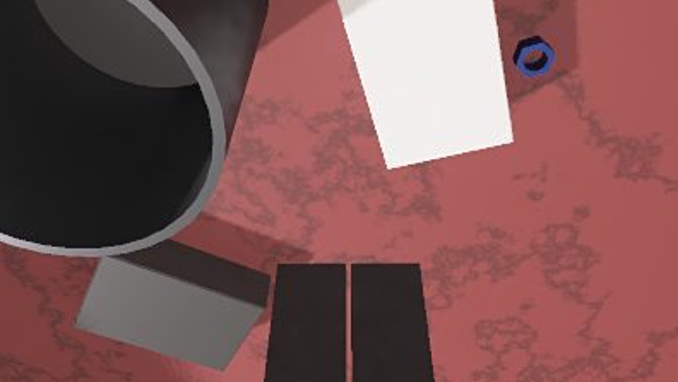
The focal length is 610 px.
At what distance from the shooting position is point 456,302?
1.042 ft

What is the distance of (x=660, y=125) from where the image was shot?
24.8cm

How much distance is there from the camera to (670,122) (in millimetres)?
246

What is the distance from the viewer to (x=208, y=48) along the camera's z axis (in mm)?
137

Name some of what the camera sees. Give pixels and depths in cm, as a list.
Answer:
- box (175, 302): 28.8 cm
- block (425, 40): 19.9 cm
- nut (536, 65): 22.8 cm
- mug (55, 53): 21.9 cm

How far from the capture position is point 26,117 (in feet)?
0.638

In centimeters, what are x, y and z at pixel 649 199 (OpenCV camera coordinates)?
(14.0, 0.4, 27.2)

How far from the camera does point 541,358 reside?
1.136ft

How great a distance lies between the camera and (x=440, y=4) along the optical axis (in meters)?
0.191

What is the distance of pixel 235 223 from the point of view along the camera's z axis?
0.286 metres
